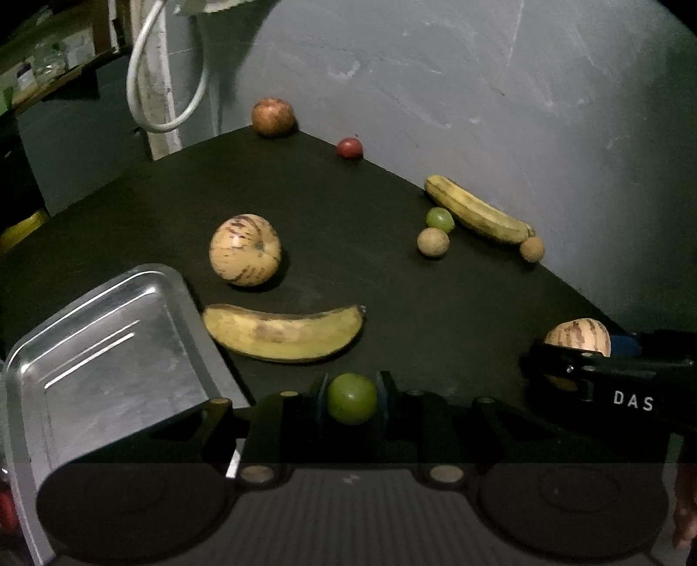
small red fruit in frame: Yes.
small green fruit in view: Yes.
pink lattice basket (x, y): Not found.
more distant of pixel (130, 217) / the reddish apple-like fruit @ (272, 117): The reddish apple-like fruit @ (272, 117).
